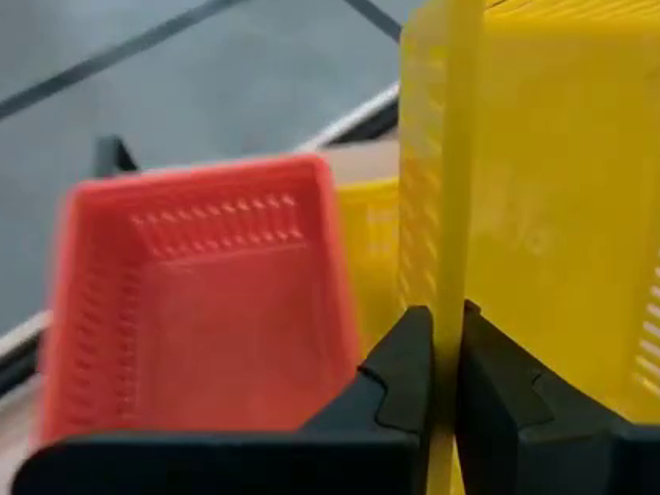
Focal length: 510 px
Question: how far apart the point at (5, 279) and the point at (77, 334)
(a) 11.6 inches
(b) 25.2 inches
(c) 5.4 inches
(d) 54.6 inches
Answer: d

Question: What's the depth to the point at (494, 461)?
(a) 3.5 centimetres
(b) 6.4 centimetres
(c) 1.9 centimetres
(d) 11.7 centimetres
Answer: b

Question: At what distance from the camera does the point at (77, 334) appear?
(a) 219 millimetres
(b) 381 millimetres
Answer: a

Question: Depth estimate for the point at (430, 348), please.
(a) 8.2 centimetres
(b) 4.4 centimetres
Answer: a

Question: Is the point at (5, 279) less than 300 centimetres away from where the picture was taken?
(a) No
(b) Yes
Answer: b

